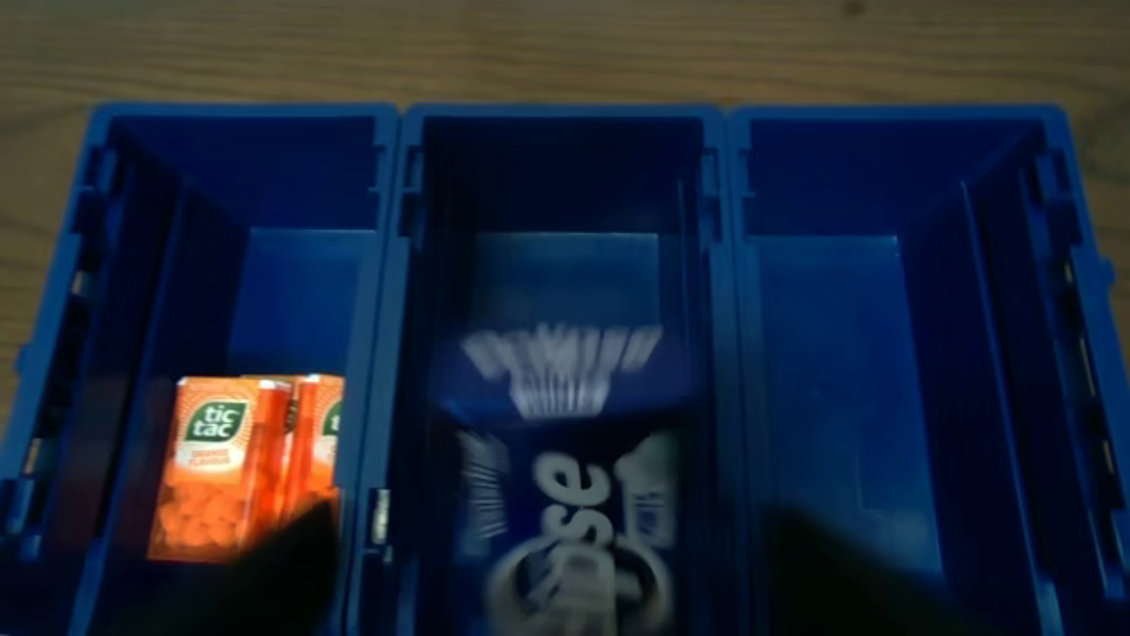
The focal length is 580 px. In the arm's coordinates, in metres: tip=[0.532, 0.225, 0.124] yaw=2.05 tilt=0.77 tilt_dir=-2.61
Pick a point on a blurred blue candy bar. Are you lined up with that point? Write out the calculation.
Blurred blue candy bar: at (565, 513)
Where the gripper would land if lowered vertically: (575, 494)
Offset right in the picture ≈ -0.003 m
Offset up in the picture ≈ -0.005 m
Picture right, in the arm's axes = (cos(yaw), sin(yaw)) = (cos(2.05), sin(2.05)) = (-0.461, 0.887)
Picture up, in the arm's axes = (-sin(yaw), cos(yaw)) = (-0.887, -0.461)
Move = offset right × picture right + offset up × picture up = -0.003 × (-0.461, 0.887) + (-0.005) × (-0.887, -0.461) = (0.006, 0.000) m
New position = tip + move = (0.532, 0.225) + (0.006, 0.000) = (0.538, 0.225) m
Distance to move = √(0.006² + 0.000²) = 0.006 m
Lined up (within 0.02 m)? 0.006 < 0.02, so yes
